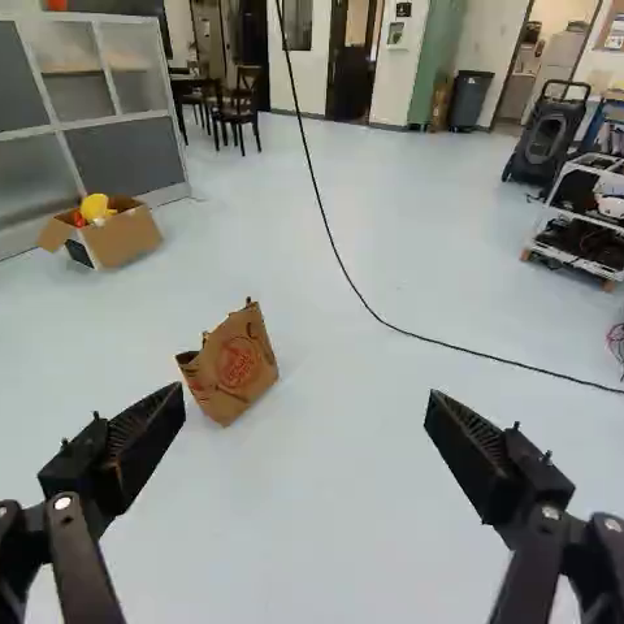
Seen through the back of a slide of this image, which side holds the brown cardboard box at pixel (108, 246), right or left?
Answer: right
Would someone who claims the yellow toy lies right of the image centre be mistaken?
Answer: yes
If the yellow toy gets towed away from the middle of the image, which side goes first, left or right?
Answer: left
